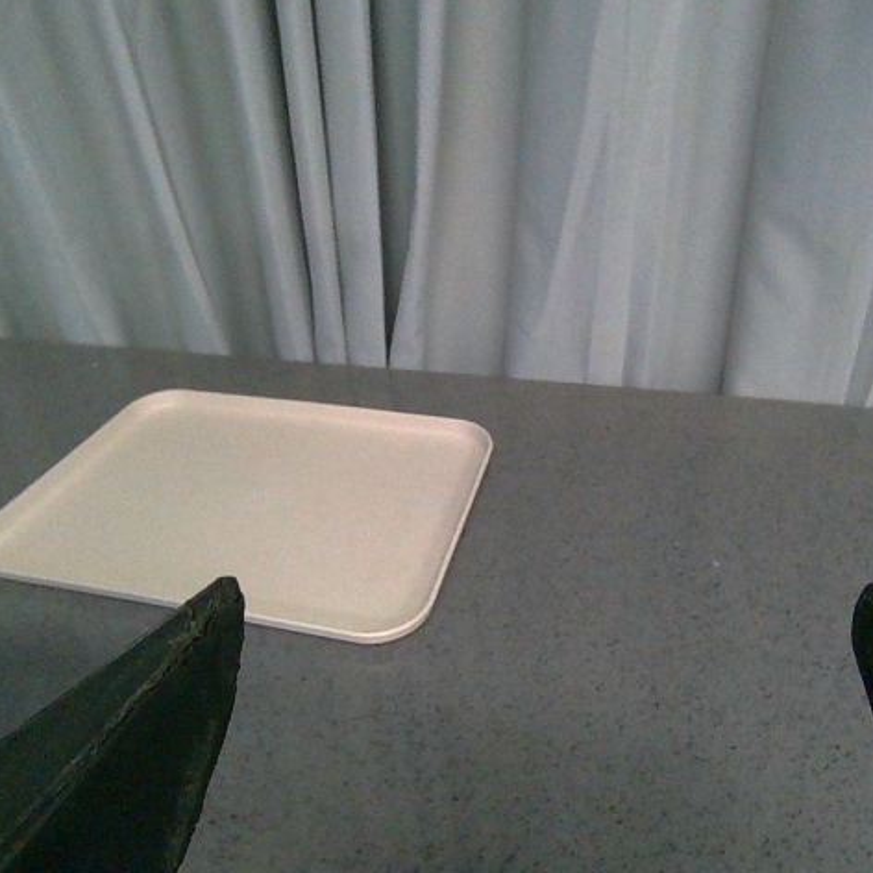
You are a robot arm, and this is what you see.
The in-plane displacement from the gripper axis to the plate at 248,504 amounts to 18 cm left and 23 cm down.
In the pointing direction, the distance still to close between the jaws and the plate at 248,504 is 34 cm.
